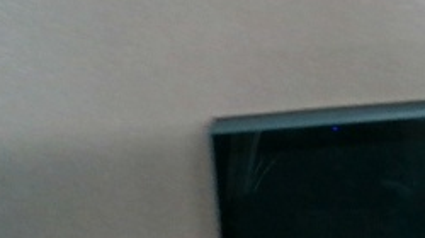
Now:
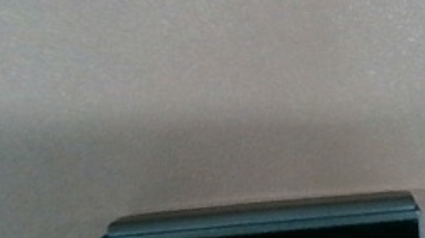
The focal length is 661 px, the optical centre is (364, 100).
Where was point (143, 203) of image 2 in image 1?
[236, 107]
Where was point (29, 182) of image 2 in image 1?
[144, 90]
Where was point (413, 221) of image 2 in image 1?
out of view
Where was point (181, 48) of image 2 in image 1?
out of view
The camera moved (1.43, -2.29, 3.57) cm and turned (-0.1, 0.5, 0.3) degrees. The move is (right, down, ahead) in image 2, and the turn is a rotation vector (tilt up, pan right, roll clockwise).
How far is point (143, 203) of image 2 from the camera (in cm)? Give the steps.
In image 1: (236, 107)
Lens distortion: small
Without the rotation = (236, 107) rotated by (0.1, -0.5, -0.3) degrees = (230, 107)
Shift in y = 107 - 203 = -96 px
Pixels from centre = 107 - 100 = 7 px
Depth = (focal length * move down - pixels from centre * move ahead) / shift = (661 * (-2.29) - 7 * 3.57) / (-96) = (-1513.69 - 24.99) / (-96) = -1538.68 / (-96) = 16.0 cm
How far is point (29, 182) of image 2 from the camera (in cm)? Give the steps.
In image 1: (144, 90)
Lens distortion: small
Without the rotation = (144, 90) rotated by (0.1, -0.5, -0.3) degrees = (138, 90)
Shift in x = 138 - 29 = 109 px
Pixels from centre = 138 - 364 = -226 px
Depth = (focal length * move right - pixels from centre * move ahead) / shift = (661 * 1.43 - (-226) * 3.57) / 109 = (945.23 - (-806.82)) / 109 = 1752.05 / 109 = 16.1 cm
